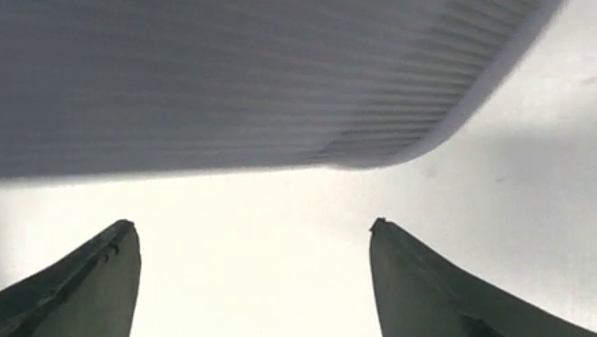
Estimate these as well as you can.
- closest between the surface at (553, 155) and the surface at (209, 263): surface at (553, 155)
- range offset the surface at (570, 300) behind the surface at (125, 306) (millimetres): 173
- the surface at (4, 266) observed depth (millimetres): 557
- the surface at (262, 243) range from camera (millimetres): 392
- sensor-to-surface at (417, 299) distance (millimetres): 106
